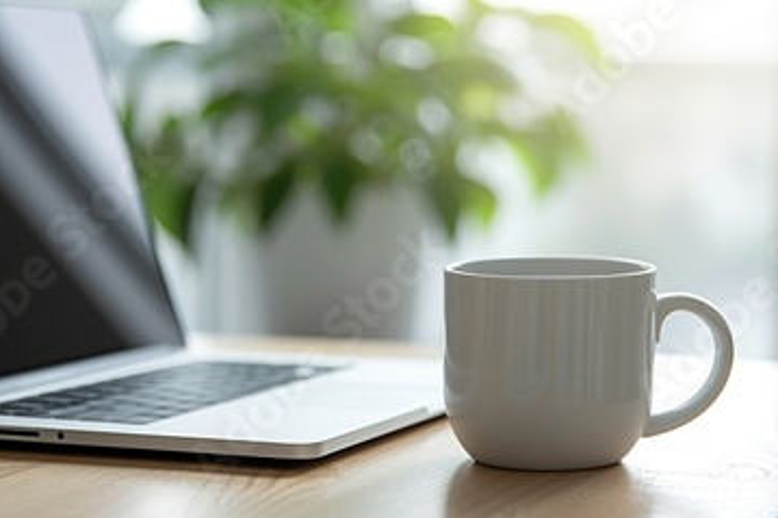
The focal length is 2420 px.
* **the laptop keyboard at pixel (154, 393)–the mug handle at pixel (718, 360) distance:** 10 inches.
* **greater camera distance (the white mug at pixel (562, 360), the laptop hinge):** The laptop hinge.
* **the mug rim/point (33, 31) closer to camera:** The mug rim.
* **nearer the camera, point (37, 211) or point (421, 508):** Point (421, 508).
